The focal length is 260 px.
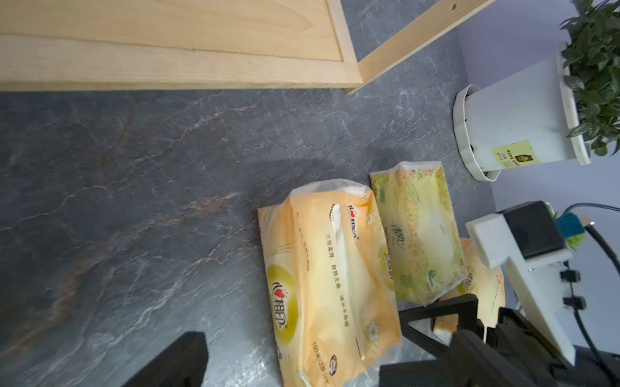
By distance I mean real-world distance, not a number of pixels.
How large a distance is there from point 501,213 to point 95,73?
0.767 feet

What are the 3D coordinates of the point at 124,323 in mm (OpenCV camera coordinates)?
(-98, 65, 140)

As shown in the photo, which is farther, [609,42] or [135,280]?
[609,42]

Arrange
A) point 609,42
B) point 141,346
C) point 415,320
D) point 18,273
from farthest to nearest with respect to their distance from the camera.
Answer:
1. point 609,42
2. point 415,320
3. point 141,346
4. point 18,273

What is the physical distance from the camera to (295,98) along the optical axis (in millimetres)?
232

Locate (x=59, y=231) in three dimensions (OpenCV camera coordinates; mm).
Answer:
(-122, 18, 132)

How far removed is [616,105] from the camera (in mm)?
302

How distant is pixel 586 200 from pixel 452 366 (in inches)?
23.30

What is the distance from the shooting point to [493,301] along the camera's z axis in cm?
31.5

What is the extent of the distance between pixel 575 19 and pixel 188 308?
52.1 centimetres

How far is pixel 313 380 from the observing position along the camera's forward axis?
0.155 m

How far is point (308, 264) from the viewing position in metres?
0.165

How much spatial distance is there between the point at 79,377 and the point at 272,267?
103mm

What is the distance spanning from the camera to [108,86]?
0.446ft

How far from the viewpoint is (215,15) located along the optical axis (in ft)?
0.576

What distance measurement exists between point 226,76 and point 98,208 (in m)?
0.101

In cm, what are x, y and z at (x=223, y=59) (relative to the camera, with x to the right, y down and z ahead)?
(-5.5, -8.1, 17.1)

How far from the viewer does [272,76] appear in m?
0.192

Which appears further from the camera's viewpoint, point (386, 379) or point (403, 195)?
point (403, 195)

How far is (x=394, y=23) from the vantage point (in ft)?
1.158

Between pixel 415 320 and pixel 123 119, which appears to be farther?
pixel 415 320

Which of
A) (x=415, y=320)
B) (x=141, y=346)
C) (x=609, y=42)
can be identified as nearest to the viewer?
(x=141, y=346)

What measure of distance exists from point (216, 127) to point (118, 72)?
6.1 centimetres
